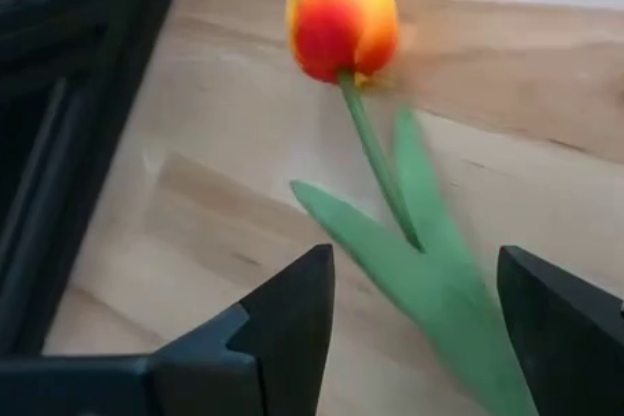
The side of the gripper that the orange-yellow tulip located at (x=343, y=7) is on is the left.
Depth-wise, along the approach, the orange-yellow tulip located at (x=343, y=7) lies in front of the fingers by 1.6 in.
